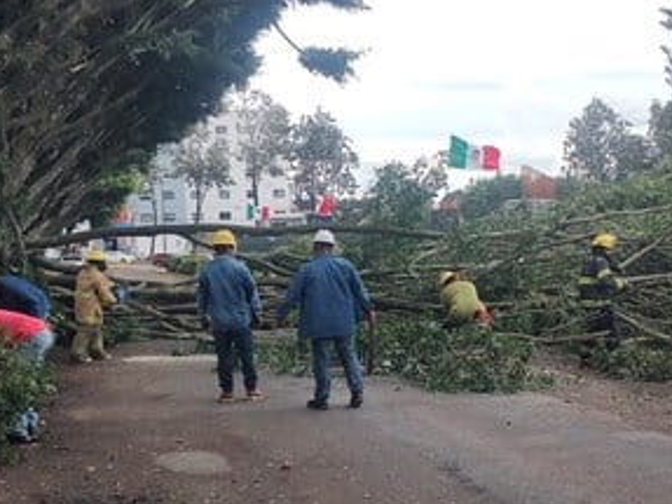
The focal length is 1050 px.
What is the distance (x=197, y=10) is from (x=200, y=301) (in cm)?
662

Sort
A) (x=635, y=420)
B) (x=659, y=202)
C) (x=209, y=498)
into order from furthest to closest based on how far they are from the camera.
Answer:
1. (x=659, y=202)
2. (x=635, y=420)
3. (x=209, y=498)

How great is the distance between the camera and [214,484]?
6.63m

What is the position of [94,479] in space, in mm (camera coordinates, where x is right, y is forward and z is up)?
(-1563, 6835, -1479)

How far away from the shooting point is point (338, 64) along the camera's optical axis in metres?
17.9

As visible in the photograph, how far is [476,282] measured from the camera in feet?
46.3

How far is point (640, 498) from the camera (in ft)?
19.9

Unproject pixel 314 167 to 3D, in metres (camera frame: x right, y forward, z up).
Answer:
(-1.21, 62.78, 4.95)

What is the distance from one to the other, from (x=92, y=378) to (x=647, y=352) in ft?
20.8

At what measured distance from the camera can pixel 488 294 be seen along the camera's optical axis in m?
14.1

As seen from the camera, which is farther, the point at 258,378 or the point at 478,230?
the point at 478,230

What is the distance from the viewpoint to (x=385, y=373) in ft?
39.6

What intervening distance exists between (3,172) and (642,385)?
13.1m

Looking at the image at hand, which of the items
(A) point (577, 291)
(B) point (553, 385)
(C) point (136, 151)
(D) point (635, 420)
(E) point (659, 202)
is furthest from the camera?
(C) point (136, 151)

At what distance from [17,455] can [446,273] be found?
23.3 ft

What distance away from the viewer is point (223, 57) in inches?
799

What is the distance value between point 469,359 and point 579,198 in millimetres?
5653

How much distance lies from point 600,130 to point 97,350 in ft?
182

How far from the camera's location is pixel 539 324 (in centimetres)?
1348

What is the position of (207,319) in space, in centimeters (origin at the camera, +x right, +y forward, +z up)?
(-122, 1005, -65)

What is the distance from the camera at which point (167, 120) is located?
23.2 meters

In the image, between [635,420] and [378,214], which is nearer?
[635,420]
